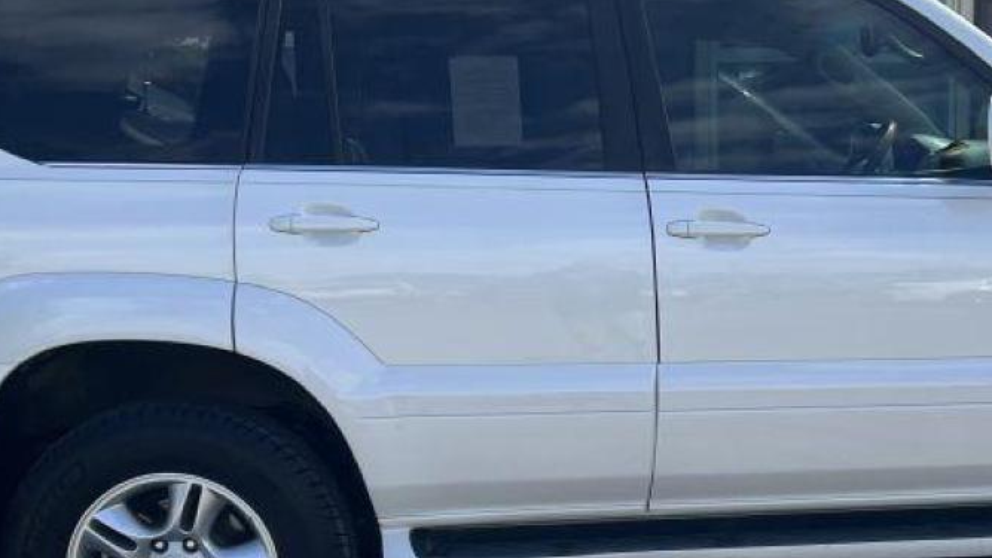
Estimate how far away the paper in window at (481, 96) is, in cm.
477.0
